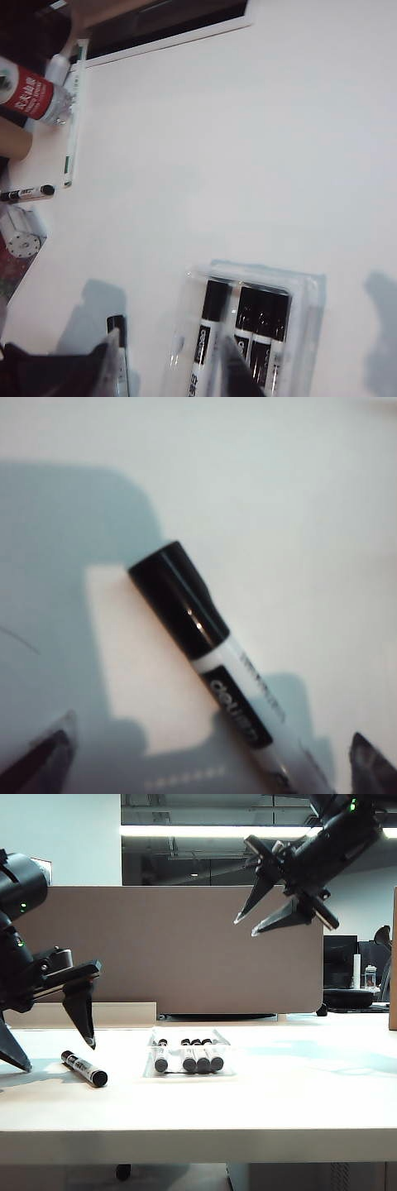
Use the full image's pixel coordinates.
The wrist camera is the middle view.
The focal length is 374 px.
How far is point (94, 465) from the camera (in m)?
0.108
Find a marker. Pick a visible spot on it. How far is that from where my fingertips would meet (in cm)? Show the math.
Where the fingertips would meet: pixel (206, 746), depth ≈ 9.5 cm
Marker: pixel (211, 671), depth ≈ 10.6 cm
Forward = object depth − fingertip depth = 10.6 − 9.5 = 1.1 cm
Right of the fingertips ≈ 0.0 cm
Down from the fingertips ≈ -1.7 cm
Distance = √(forward² + right² + down²) = √(1.1² + 0.0² + (-1.7)²) = 2.0 cm
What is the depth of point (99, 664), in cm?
10.8
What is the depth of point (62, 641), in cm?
10.5
